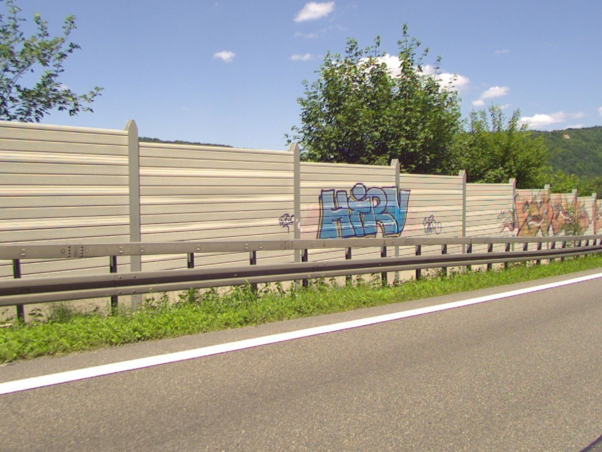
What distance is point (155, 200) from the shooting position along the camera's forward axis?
9162 millimetres

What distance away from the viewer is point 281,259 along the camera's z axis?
1138 centimetres

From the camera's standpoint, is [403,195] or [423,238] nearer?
[423,238]

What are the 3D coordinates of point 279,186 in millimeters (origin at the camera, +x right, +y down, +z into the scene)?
(-479, -842, 11281)

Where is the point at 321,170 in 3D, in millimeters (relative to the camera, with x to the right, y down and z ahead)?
(478, -1260, 12190)

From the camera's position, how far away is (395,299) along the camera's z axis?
34.4ft

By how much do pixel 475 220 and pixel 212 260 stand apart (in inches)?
434

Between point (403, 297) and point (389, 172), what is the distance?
4467 mm

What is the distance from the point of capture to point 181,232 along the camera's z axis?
9571 millimetres

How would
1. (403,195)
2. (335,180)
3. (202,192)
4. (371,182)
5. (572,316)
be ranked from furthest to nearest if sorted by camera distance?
(403,195) → (371,182) → (335,180) → (202,192) → (572,316)

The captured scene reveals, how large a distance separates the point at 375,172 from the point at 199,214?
18.5ft

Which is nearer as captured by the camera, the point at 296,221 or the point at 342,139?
the point at 296,221

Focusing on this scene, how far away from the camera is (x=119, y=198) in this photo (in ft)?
28.4

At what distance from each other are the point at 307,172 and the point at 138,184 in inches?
169

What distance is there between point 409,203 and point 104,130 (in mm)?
9225

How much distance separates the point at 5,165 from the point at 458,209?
44.7ft

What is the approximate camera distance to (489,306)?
32.6 ft

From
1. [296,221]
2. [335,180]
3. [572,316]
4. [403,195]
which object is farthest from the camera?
[403,195]

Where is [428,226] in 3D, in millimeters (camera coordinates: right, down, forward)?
(3785, 16, 15699)

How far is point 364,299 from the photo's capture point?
392 inches

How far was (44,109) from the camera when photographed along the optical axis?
1032cm

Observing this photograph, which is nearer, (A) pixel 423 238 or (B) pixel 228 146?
(B) pixel 228 146

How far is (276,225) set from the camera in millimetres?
11245
